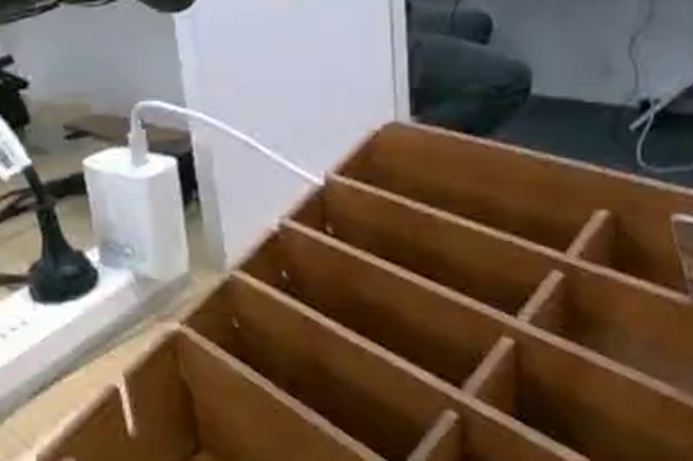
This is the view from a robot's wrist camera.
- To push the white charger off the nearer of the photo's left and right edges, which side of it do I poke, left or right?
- right
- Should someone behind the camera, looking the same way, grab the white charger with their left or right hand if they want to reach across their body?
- right
